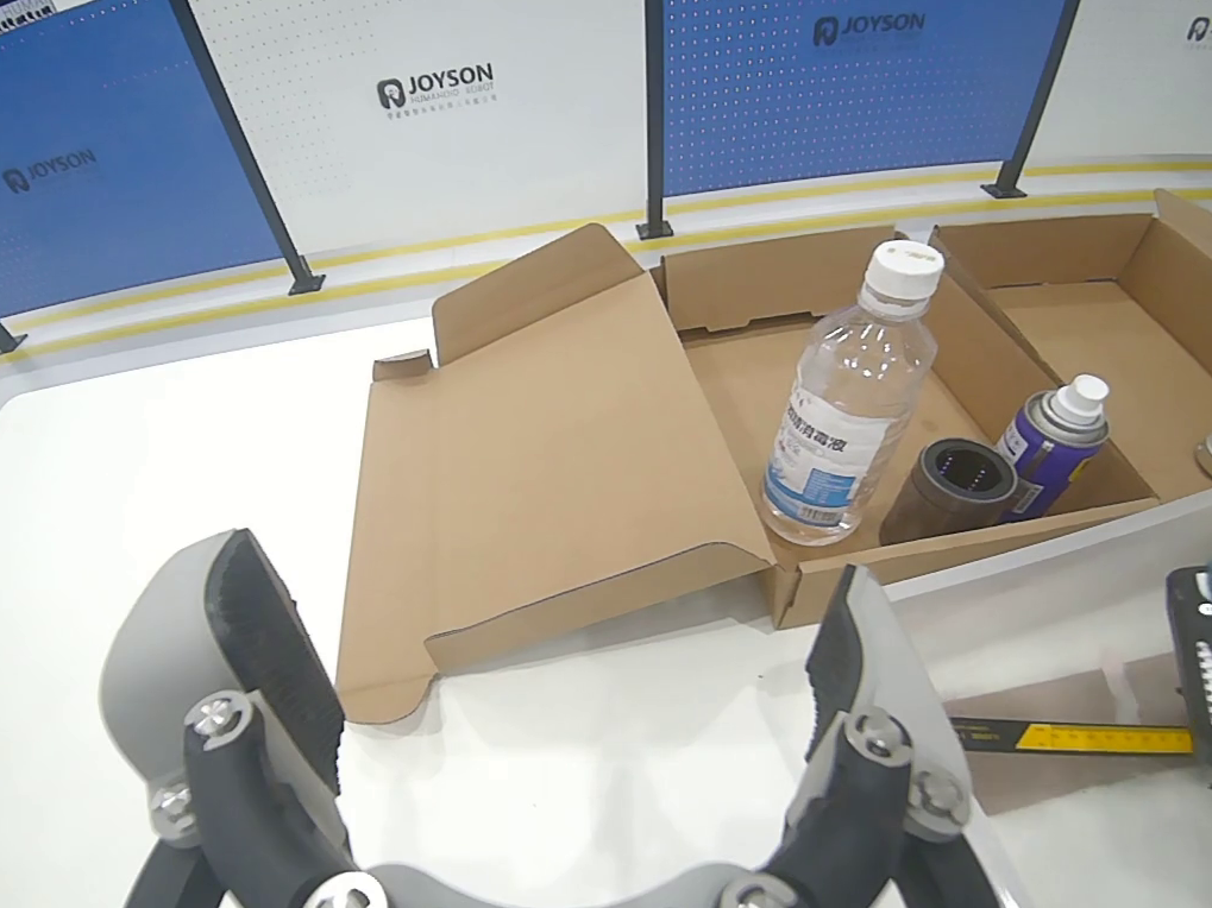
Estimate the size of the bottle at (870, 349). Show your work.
Real span ≈ 18.2 cm
Edges: (793, 542), (913, 243)
Apparent span = √((913 − 793)² + (542 − 243)²) = 322 px
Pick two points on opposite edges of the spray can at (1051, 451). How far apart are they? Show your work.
Real span ≈ 4.4 cm
Edges: (1013, 419), (1078, 473)
Apparent span = √((1078 − 1013)² + (473 − 419)²) = 85 px
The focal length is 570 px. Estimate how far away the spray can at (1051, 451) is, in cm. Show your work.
Depth = focal length × real span / apparent span = 570 × 4.4 / 85 = 29.5 cm
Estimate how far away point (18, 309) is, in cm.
239.4
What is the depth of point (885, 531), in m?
0.364
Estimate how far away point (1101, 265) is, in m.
0.489
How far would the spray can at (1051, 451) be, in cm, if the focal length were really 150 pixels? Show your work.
Depth = focal length × real span / apparent span = 150 × 4.4 / 85 = 7.8 cm
